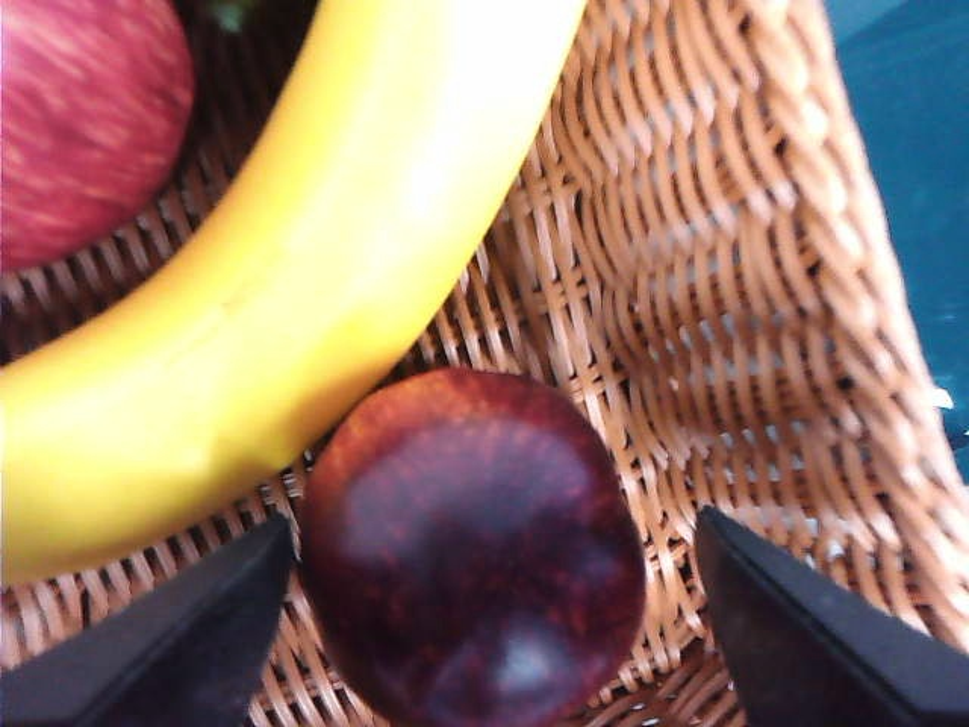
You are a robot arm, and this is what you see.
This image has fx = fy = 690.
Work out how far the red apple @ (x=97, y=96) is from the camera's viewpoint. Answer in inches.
3.9 inches
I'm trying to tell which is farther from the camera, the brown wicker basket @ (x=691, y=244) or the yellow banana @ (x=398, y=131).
the brown wicker basket
